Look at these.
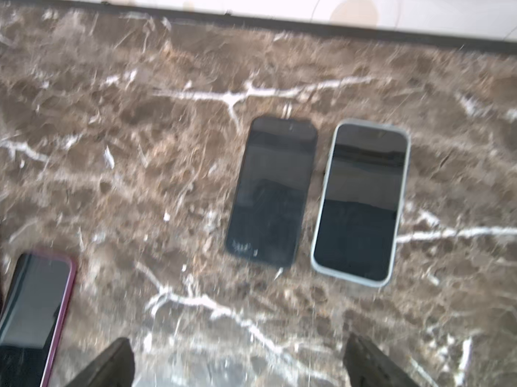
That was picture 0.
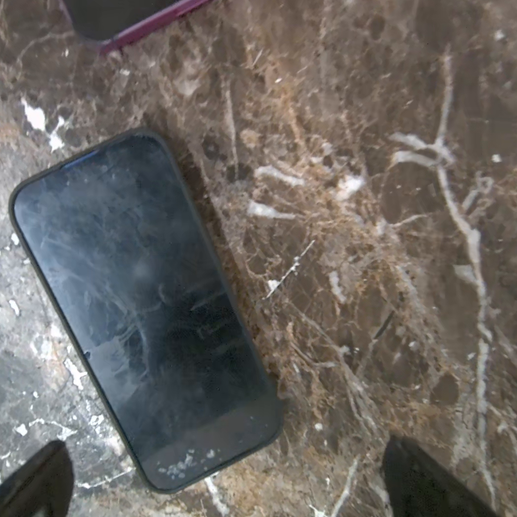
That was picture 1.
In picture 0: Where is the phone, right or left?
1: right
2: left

1: right

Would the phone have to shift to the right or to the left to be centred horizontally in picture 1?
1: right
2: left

1: right

